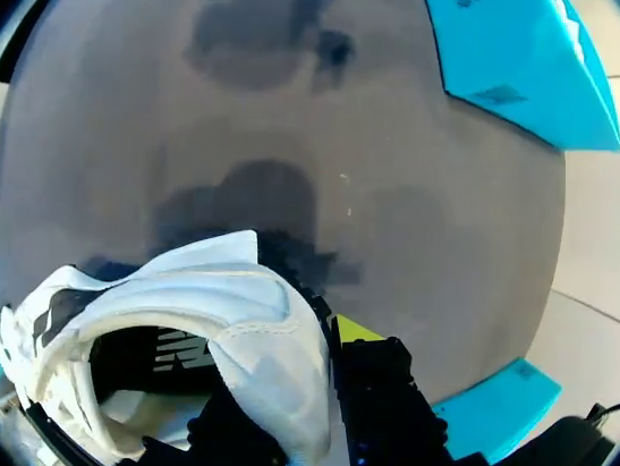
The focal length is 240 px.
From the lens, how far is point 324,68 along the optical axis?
15.2 centimetres

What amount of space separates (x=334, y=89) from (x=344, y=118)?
2.5 centimetres

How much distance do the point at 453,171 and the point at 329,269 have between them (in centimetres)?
14.4

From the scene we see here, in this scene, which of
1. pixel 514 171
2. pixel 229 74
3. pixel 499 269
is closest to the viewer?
pixel 229 74

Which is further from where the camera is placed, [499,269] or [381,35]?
[499,269]

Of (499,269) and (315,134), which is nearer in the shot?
(315,134)

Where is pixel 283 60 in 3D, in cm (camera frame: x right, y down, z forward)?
(-2.1, -13.0, 14.7)

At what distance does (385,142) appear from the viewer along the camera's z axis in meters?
0.171

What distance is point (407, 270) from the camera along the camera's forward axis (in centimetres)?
19.7

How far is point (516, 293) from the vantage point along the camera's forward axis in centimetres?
24.0

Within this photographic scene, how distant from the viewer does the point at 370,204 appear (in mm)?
179

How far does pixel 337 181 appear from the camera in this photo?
0.172 metres

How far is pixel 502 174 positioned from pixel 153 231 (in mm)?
344

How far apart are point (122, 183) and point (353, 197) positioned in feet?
0.609

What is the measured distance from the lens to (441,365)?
0.237 m

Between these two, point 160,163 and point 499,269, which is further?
point 499,269

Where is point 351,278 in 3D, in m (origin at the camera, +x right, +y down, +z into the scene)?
(0.034, 0.037, 0.190)

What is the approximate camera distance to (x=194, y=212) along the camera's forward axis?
0.526 ft

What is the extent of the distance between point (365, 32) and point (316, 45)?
0.050 m

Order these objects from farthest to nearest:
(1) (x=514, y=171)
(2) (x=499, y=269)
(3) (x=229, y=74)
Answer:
1. (2) (x=499, y=269)
2. (1) (x=514, y=171)
3. (3) (x=229, y=74)

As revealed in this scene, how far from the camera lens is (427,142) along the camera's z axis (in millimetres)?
176

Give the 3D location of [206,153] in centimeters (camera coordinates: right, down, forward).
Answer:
(-7.4, -5.6, 15.3)
